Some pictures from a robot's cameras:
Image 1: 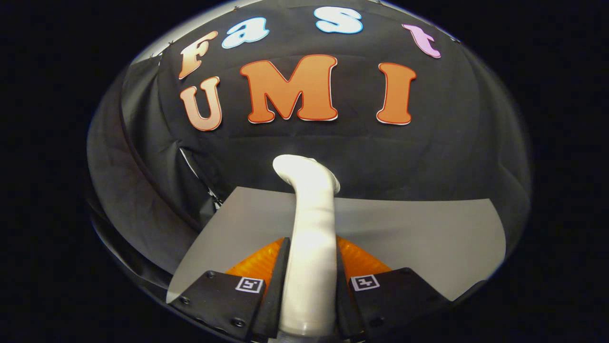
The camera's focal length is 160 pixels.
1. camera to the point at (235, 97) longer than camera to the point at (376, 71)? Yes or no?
Yes
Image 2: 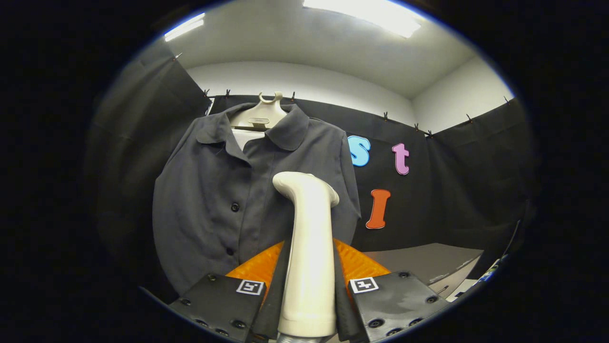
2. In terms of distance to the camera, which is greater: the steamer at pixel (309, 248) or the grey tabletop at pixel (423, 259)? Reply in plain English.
I think the grey tabletop.
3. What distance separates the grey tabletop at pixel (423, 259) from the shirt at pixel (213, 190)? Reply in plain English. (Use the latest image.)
~69 cm
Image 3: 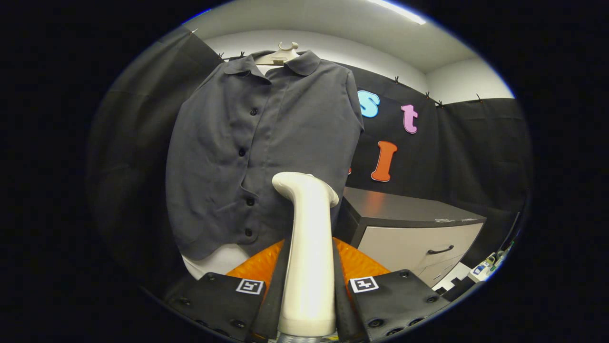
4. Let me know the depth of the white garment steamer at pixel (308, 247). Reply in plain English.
About 10 cm.
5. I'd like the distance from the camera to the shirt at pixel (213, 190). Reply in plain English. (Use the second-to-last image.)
Estimated at 26 cm.
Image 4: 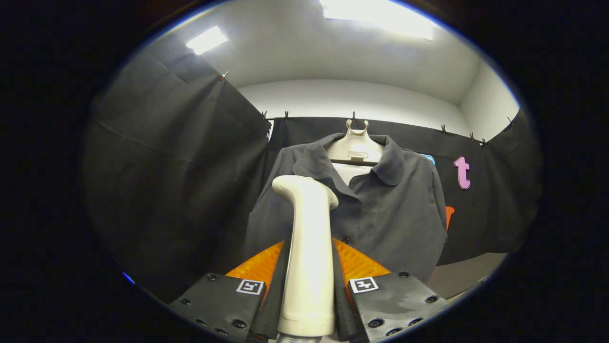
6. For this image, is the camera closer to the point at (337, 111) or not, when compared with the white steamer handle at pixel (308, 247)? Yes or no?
No
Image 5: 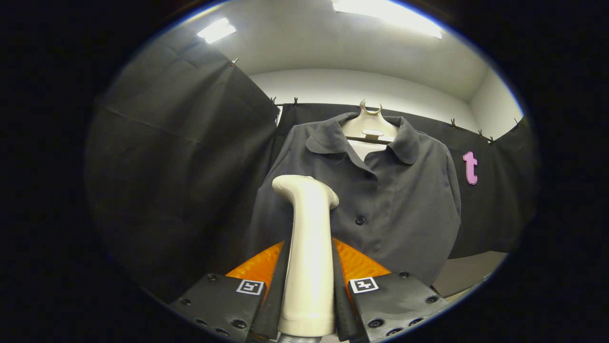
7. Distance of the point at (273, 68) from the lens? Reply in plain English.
I'd estimate 199 cm.
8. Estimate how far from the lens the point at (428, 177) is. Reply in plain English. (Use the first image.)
Approximately 74 cm.
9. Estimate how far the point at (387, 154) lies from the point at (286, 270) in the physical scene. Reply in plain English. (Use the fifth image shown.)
Just about 30 cm.
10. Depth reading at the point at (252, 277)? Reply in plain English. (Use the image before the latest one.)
Approximately 8 cm.
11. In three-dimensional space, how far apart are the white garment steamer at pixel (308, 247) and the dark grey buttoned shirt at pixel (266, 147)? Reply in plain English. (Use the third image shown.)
~25 cm
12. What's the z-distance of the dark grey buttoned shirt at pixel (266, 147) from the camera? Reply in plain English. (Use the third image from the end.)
30 cm from the camera.
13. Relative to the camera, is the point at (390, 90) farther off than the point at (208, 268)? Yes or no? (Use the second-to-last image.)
Yes
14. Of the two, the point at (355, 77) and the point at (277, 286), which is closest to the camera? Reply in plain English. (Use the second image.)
The point at (277, 286) is in front.
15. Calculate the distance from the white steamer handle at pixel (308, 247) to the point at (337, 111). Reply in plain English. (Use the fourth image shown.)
About 189 cm apart.
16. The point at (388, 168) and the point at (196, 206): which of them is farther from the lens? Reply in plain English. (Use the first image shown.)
The point at (196, 206) is the more distant one.
